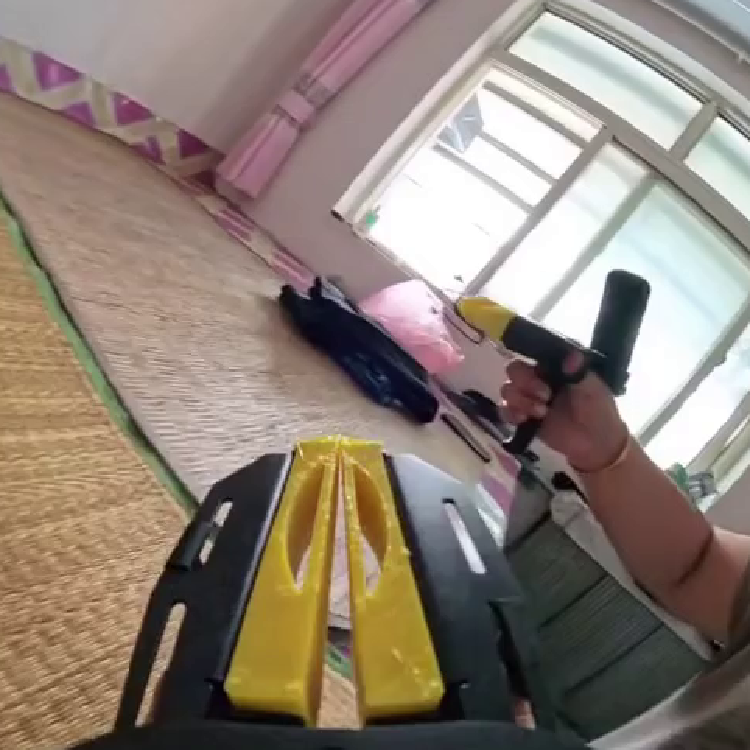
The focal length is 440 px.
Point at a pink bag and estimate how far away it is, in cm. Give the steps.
Pixel: (411, 310)
Edge pixels: (383, 287), (461, 358)
Span in pixels = sqrt((461 - 383)**2 + (358 - 287)**2) = 105 px
Actual span ~ 43.1 cm
Depth = focal length * actual span / span in pixels = 440 * 43.1 / 105 = 180.6 cm
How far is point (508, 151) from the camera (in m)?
2.18
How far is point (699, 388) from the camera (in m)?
1.96
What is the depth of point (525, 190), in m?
2.19
